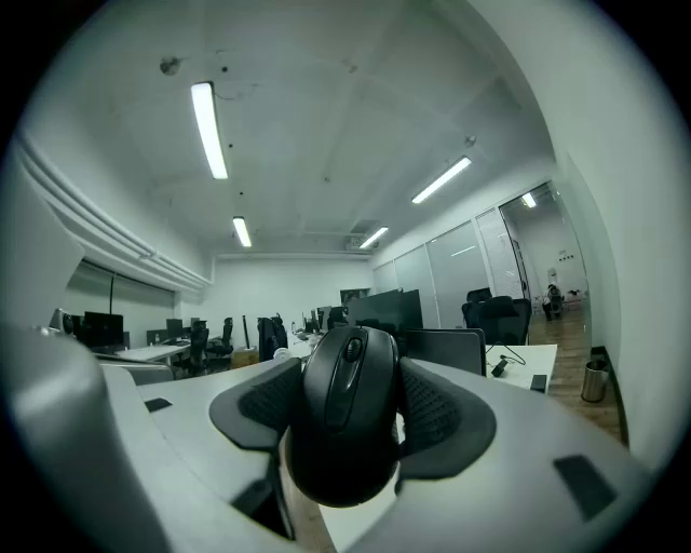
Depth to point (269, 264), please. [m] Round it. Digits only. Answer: 5.33
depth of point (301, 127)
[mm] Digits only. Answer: 2016
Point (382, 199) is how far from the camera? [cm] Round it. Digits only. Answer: 426
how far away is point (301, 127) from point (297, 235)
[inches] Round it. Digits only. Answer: 144
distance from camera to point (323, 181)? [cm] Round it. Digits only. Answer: 337
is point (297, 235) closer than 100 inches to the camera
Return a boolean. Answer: False
